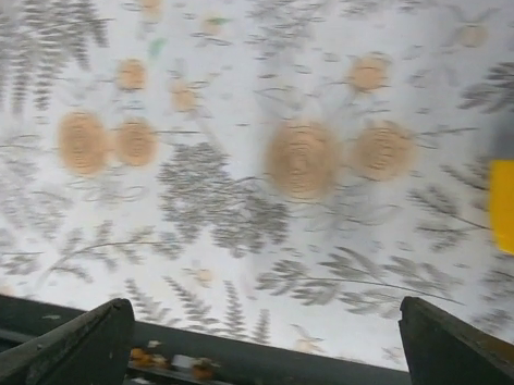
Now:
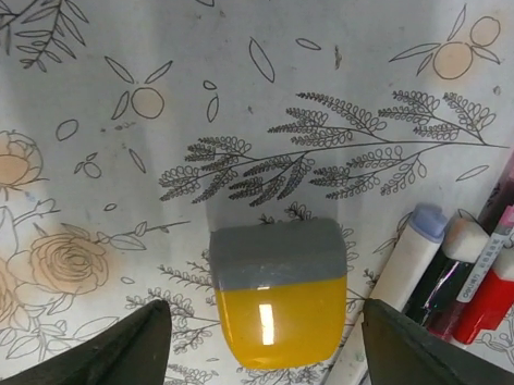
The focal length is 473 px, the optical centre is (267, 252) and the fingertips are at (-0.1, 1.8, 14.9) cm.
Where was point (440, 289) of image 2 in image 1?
out of view
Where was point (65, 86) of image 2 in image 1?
[422, 23]
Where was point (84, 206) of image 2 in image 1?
[406, 108]
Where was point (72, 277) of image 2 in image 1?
[377, 166]
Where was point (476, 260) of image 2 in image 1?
out of view
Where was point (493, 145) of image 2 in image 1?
out of view
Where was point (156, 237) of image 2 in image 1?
[448, 139]
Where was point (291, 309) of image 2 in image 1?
out of view
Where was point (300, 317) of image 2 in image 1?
out of view
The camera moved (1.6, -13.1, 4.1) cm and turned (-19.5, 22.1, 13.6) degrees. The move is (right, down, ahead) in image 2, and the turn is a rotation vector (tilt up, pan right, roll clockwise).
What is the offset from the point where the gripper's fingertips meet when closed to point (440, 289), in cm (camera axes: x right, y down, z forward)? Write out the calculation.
In image 1: out of view, so can't triangulate
Depth ≈ 16.9 cm
Right of the camera = (x - centre x) * depth / focal length = (440 - 267) * 16.9 / 473 = 6.2 cm
Down from the camera = (y - centre y) * depth / focal length = (289 - 252) * 16.9 / 473 = 1.3 cm
Offset = (right, down, depth) - fingertips = (6.2, 1.3, 16.9) - (-0.1, 1.8, 14.9) = (6.3, -0.5, 2.0) cm
Between the fingers? no
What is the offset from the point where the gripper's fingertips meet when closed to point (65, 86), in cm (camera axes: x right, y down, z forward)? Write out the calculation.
In image 1: (422, 23)
Lens distortion: small
Without the rotation = (422, 23) rotated by (19.5, -22.1, -13.6) degrees = (156, -230)
Disparity in y = -230 - 86 = -316 px
Pixels from centre = -230 - 252 = -482 px
Depth = (focal length * move down - pixels from centre * move ahead) / disparity = (473 * (-13.1) - (-482) * 4.1) / (-316) = (-6196.3 - (-1976.2)) / (-316) = -4220.1 / (-316) = 13.4 cm
Right of the camera = (x - centre x) * depth / focal length = (65 - 267) * 13.4 / 473 = -5.7 cm
Down from the camera = (y - centre y) * depth / focal length = (86 - 252) * 13.4 / 473 = -4.7 cm
Offset = (right, down, depth) - fingertips = (-5.7, -4.7, 13.4) - (-0.1, 1.8, 14.9) = (-5.6, -6.5, -1.5) cm
Between the fingers? no
